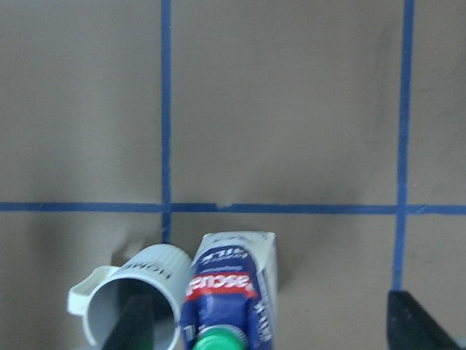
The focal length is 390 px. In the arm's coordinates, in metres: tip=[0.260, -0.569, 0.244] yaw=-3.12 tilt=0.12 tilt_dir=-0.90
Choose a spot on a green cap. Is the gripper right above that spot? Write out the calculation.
Green cap: at (217, 345)
Going straight down, the gripper lands at: (268, 213)
Error right in the image ≈ -0.030 m
Error up in the image ≈ -0.049 m
Image right, in the arm's axes = (cos(yaw), sin(yaw)) = (cos(-3.12), sin(-3.12)) = (-1.000, -0.022)
Image up, in the arm's axes = (-sin(yaw), cos(yaw)) = (0.022, -1.000)
Move = error right × image right + error up × image up = -0.030 × (-1.000, -0.022) + (-0.049) × (0.022, -1.000) = (0.029, 0.050) m
Target = tip + move = (0.260, -0.569) + (0.029, 0.050) = (0.289, -0.519) m
Length of the move = √(0.029² + 0.050²) = 0.058 m
Lined up (within 0.02 m)? 0.058 ≥ 0.02, so no
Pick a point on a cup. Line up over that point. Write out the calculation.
Cup: at (158, 272)
Going straight down, the gripper lands at: (268, 213)
Error right in the image ≈ -0.098 m
Error up in the image ≈ -0.040 m
Image right, in the arm's axes = (cos(yaw), sin(yaw)) = (cos(-3.12), sin(-3.12)) = (-1.000, -0.022)
Image up, in the arm's axes = (-sin(yaw), cos(yaw)) = (0.022, -1.000)
Move = error right × image right + error up × image up = -0.098 × (-1.000, -0.022) + (-0.040) × (0.022, -1.000) = (0.097, 0.042) m
Target = tip + move = (0.260, -0.569) + (0.097, 0.042) = (0.357, -0.527) m
Length of the move = √(0.097² + 0.042²) = 0.106 m
Lined up before the move (within 0.02 m)? 0.106 ≥ 0.02, so no
